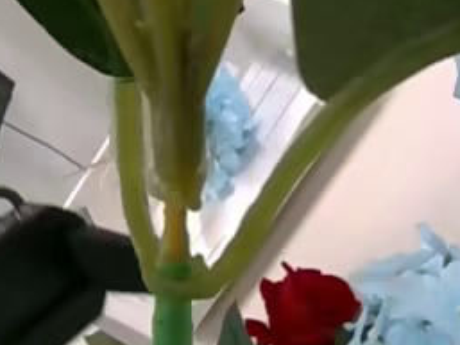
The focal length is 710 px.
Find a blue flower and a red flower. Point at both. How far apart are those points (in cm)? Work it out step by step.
Blue flower: pixel (441, 328), depth ~ 34.3 cm
Red flower: pixel (301, 315), depth ~ 51.4 cm
Offset across the image ~ 4.4 cm
Depth offset = 51.4 - 34.3 = 17.1 cm
Total distance = sqrt(offset across the image**2 + depth offset**2) = sqrt(4.4**2 + 17.1**2) = 17.7 cm
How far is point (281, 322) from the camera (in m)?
0.527
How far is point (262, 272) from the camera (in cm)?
67.0
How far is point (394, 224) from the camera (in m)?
0.556
